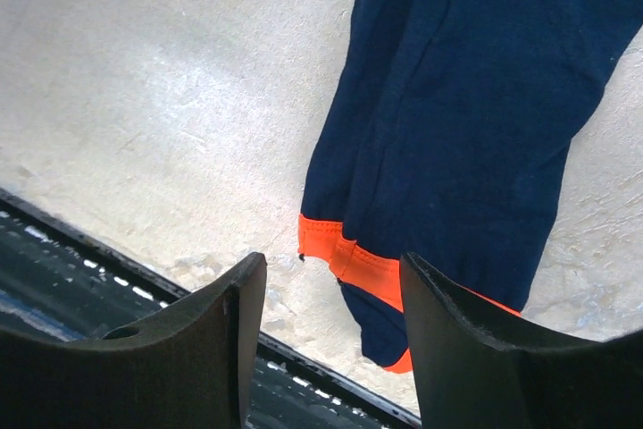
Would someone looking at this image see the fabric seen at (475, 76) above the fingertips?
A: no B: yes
B
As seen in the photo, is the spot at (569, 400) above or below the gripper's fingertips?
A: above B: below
B
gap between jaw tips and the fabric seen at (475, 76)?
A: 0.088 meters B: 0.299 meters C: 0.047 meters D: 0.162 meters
A
